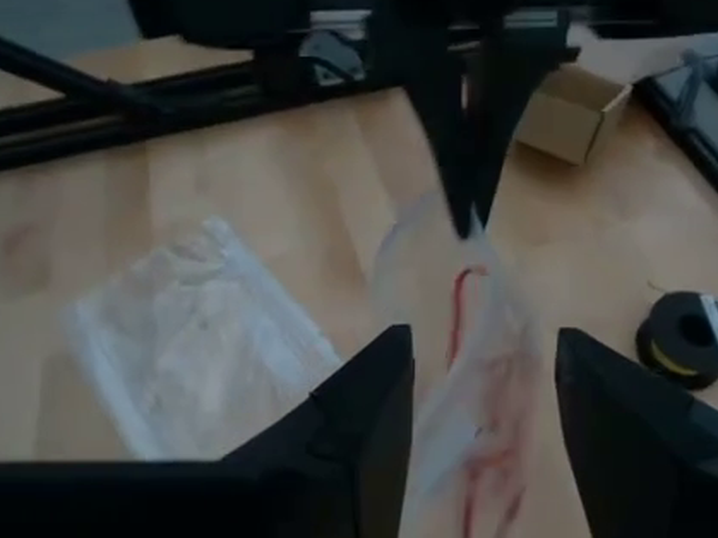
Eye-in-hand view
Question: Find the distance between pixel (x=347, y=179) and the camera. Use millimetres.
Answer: 541 mm

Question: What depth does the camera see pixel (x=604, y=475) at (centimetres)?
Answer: 7.6 cm

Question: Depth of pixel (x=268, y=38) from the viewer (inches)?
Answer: 7.0 in

